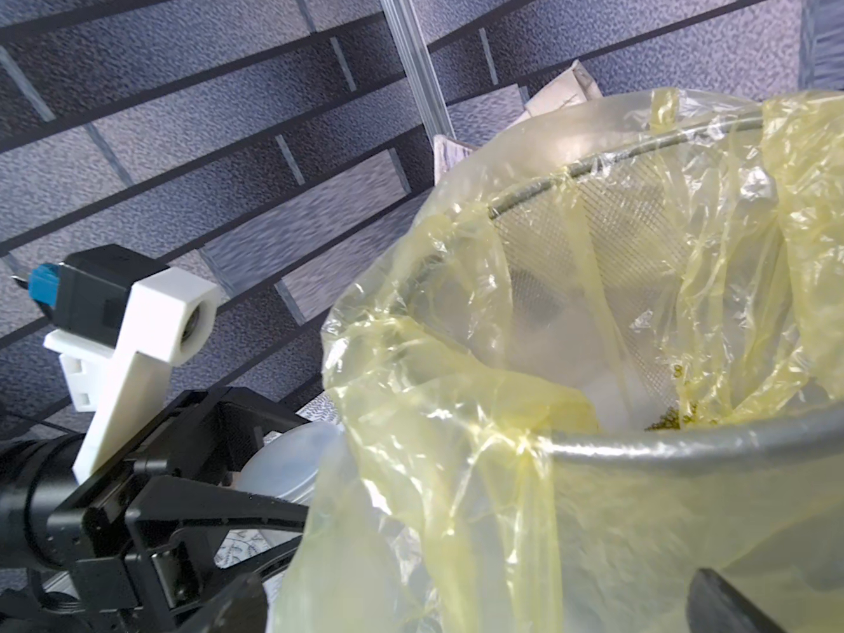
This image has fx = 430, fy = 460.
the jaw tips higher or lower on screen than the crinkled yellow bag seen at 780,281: lower
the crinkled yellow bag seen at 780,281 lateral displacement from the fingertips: right by 17 cm
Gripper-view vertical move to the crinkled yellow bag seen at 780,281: up
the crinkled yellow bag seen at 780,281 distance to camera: 23 cm
